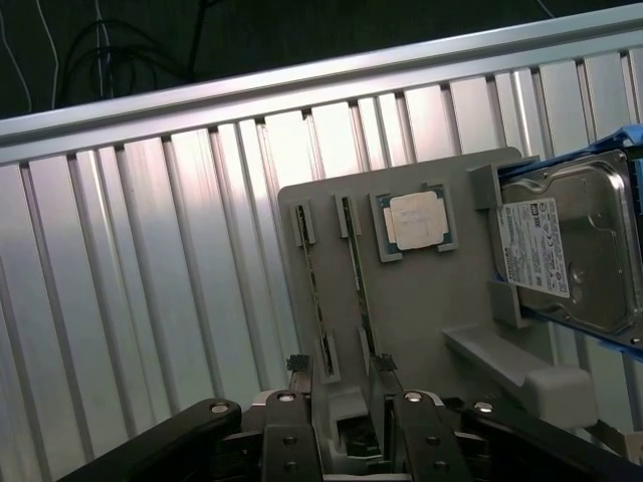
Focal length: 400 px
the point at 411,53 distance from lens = 0.33 m
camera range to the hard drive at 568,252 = 0.23 m
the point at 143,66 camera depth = 1.15 m
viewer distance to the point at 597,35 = 0.34 m
